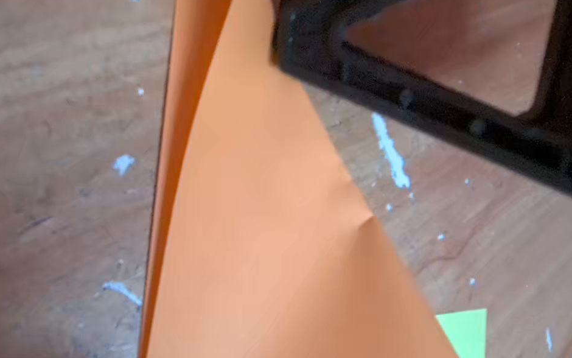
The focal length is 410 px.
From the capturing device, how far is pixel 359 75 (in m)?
0.11

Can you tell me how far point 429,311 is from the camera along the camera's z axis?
15.8cm

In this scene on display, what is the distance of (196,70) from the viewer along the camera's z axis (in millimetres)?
98

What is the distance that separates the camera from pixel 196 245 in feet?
0.31

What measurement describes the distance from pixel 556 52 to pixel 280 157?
0.204ft

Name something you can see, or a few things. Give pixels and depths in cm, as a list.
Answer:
- orange paper [293,339]: 11.2 cm

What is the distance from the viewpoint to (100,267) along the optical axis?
7.9 cm

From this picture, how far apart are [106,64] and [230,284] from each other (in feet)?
0.18

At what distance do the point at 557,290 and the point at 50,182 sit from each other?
23.7 centimetres

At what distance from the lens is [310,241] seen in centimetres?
11.8

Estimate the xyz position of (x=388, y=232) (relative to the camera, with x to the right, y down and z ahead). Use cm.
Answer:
(3.1, 1.7, 14.4)

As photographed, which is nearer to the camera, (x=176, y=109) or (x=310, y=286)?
(x=176, y=109)

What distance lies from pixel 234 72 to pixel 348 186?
0.158ft

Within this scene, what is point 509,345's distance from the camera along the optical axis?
0.20 metres

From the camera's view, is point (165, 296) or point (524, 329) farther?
point (524, 329)

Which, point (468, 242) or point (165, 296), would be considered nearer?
point (165, 296)

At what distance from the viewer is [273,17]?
0.12 m

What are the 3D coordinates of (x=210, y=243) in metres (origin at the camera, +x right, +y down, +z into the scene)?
(-0.018, 0.015, 0.097)
